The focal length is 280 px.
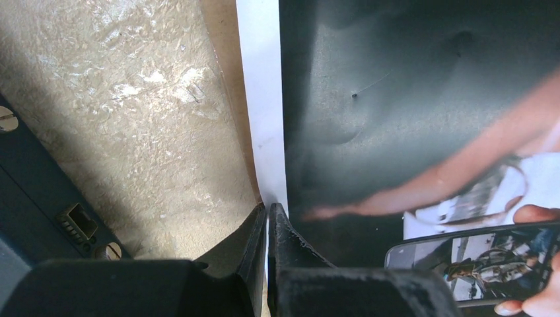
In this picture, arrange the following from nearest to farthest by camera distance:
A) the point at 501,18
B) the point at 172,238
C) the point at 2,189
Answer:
the point at 2,189 → the point at 501,18 → the point at 172,238

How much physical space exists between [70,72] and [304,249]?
0.383 feet

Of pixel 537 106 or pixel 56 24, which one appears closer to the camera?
pixel 56 24

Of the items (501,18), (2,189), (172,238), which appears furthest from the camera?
(172,238)

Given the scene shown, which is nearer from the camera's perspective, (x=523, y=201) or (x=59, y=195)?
(x=59, y=195)

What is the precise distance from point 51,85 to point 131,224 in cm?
7.4

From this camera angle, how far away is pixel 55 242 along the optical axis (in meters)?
0.111

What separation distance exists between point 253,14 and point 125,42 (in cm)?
5.3

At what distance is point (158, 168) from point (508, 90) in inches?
6.76

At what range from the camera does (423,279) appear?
1.26 inches

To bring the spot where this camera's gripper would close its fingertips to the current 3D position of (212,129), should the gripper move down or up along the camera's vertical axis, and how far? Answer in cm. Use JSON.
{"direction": "up", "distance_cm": 4.0}

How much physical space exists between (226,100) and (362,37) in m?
0.065

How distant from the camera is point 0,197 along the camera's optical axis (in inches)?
3.83

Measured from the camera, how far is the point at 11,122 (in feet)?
0.337

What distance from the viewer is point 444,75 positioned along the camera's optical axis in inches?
5.07

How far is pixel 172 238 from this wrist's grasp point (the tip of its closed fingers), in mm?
56

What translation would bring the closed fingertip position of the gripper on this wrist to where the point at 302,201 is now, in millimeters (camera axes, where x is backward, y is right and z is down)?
(-2, 17, -4)

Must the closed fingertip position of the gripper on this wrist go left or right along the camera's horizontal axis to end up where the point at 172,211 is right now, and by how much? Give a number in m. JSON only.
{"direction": "left", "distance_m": 0.051}

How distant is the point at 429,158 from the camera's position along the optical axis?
0.146 metres

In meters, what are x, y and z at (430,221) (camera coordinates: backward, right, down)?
(-0.161, 0.084, 0.034)

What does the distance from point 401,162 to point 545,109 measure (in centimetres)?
7.3

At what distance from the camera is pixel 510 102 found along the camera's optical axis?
13.6 cm

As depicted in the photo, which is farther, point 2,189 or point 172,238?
point 172,238

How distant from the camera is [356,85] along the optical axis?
128 millimetres

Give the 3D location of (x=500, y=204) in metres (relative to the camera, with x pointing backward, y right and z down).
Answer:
(-0.159, 0.122, 0.024)

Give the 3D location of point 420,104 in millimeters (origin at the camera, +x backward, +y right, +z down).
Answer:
(-134, 64, -27)

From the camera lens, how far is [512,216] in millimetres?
162
